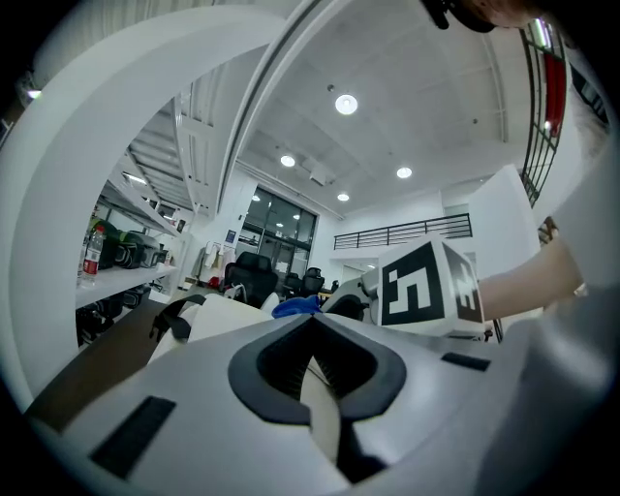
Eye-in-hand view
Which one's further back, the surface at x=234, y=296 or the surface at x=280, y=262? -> the surface at x=280, y=262
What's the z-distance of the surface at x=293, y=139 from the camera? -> 4.85 m
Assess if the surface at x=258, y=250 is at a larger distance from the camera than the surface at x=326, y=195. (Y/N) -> N
